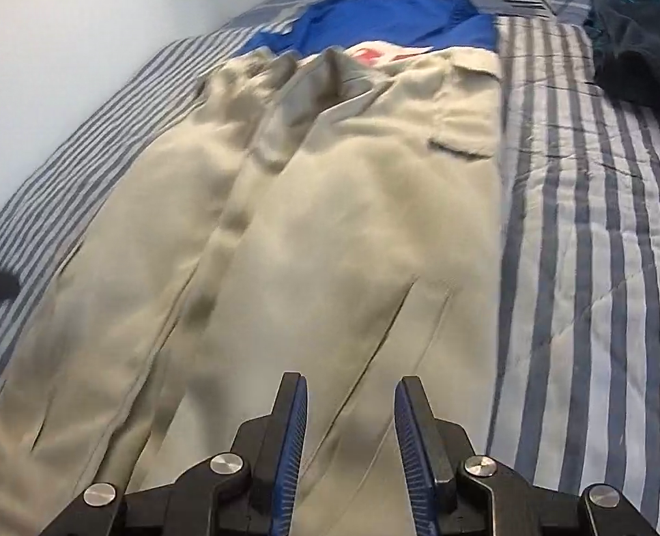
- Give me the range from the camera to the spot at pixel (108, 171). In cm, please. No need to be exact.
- 37 cm.
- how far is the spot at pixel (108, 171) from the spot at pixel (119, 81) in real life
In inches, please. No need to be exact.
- 13 in.
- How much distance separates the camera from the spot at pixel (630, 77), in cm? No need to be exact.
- 28 cm.
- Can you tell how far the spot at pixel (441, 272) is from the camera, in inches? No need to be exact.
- 8 in.
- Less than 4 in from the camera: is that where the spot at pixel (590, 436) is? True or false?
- False.
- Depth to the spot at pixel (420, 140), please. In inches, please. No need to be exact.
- 11 in.
